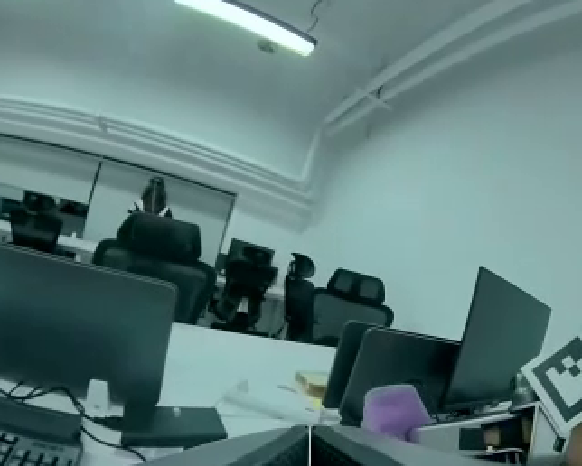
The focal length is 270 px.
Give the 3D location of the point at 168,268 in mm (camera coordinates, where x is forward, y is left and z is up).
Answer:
(1102, 517, -135)

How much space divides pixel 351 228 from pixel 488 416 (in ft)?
8.701

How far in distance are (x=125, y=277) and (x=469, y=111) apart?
232.0 centimetres

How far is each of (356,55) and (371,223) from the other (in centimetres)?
173.7

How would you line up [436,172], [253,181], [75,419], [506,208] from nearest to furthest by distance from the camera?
[75,419], [506,208], [436,172], [253,181]

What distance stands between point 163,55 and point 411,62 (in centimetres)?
269.4

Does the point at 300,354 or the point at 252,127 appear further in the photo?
the point at 252,127

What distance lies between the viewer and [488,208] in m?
1.431

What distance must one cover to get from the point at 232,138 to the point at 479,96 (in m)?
2.482

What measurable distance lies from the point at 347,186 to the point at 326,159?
75.3cm

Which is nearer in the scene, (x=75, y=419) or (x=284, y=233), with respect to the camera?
(x=75, y=419)

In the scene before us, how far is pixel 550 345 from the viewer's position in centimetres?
85.6

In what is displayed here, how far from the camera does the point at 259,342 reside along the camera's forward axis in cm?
104.1

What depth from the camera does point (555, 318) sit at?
0.885 m

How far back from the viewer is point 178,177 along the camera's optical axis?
11.474 feet

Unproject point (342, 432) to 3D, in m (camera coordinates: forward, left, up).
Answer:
(0.085, -0.019, -0.076)

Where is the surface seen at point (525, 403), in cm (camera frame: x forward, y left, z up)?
(14.6, -19.0, -12.8)

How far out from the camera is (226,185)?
140.49 inches

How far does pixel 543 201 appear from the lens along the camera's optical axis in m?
1.128

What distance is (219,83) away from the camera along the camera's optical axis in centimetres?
312.3

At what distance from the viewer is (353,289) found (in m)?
1.620

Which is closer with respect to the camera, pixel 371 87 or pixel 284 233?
pixel 371 87

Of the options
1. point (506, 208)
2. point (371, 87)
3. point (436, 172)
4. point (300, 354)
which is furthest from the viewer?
point (371, 87)
